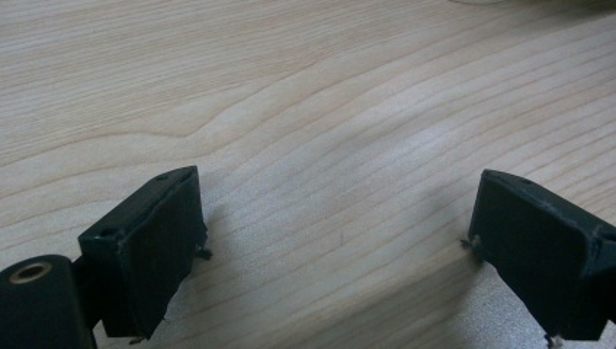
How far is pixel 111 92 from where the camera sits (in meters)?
0.13

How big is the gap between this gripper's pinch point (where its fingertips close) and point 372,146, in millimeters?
23

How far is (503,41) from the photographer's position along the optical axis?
0.14 meters

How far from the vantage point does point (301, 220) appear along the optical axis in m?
0.10

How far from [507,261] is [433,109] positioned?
6.5 centimetres

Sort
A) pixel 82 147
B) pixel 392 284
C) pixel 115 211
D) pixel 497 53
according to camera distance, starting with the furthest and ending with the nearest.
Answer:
pixel 497 53 → pixel 82 147 → pixel 392 284 → pixel 115 211

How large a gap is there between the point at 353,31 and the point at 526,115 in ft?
0.26

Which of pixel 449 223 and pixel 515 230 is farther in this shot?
pixel 449 223

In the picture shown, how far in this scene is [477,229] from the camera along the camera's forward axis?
8.9cm

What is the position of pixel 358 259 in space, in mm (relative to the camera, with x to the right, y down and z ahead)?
(16, 27, 99)

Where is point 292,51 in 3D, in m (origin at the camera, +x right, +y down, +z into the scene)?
(-0.007, -0.053, 0.137)

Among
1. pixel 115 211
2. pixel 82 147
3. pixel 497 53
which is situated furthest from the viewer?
pixel 497 53

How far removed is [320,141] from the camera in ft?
0.39

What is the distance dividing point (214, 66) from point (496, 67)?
0.393 feet

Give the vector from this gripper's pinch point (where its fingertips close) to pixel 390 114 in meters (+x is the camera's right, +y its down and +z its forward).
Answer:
(0.022, -0.031, 0.009)

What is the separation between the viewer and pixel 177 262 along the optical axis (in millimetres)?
77

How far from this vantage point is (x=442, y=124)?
121 mm

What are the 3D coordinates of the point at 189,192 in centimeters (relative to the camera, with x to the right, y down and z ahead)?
(-3.1, 0.5, 8.3)

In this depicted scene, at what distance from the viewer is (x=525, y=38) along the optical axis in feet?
0.46

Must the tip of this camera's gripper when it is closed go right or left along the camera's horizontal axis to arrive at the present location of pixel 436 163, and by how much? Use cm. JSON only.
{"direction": "right", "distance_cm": 3.7}

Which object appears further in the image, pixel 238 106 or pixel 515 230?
pixel 238 106

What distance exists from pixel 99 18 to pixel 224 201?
4.47 inches

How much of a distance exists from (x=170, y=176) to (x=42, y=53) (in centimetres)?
10.9

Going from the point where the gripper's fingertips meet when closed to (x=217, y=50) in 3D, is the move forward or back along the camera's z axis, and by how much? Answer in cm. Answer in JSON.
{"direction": "forward", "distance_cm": 2.4}

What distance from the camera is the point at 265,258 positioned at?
0.10 metres

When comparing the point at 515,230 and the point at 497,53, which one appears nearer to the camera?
the point at 515,230

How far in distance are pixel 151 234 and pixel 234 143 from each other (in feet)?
0.19
